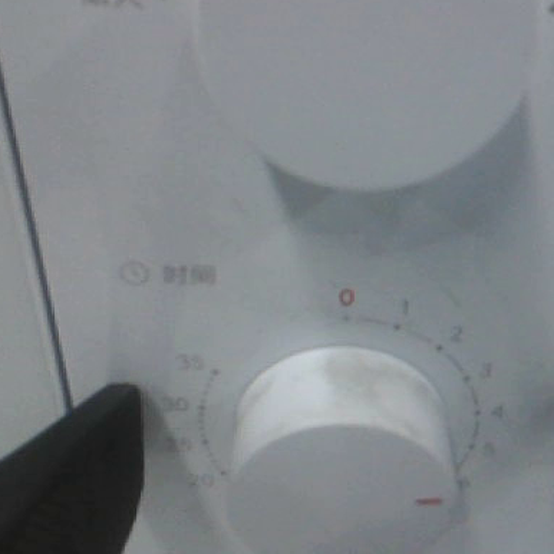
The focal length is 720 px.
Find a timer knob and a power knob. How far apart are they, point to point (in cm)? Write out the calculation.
Timer knob: at (337, 451), depth ≈ 10.4 cm
Power knob: at (366, 49), depth ≈ 7.5 cm
Offset across the image ≈ 5.0 cm
Depth offset = 10.4 − 7.5 = 2.9 cm
Total distance = √(offset across the image² + depth offset²) = √(5.0² + 2.9²) = 5.8 cm
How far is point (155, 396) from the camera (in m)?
0.115
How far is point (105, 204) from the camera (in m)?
0.098
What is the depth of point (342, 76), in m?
0.076
